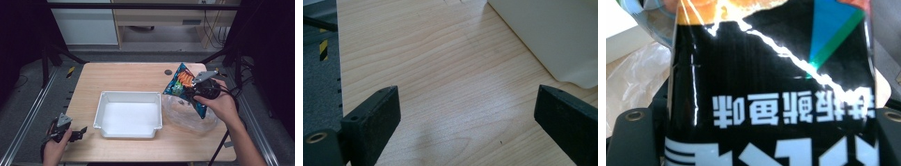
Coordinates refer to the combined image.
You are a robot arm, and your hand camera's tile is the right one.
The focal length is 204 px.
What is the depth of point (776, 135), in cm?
5.9
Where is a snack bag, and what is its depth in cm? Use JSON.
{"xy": [769, 67], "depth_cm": 5.9}
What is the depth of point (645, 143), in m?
0.06
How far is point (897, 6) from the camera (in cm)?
167.0
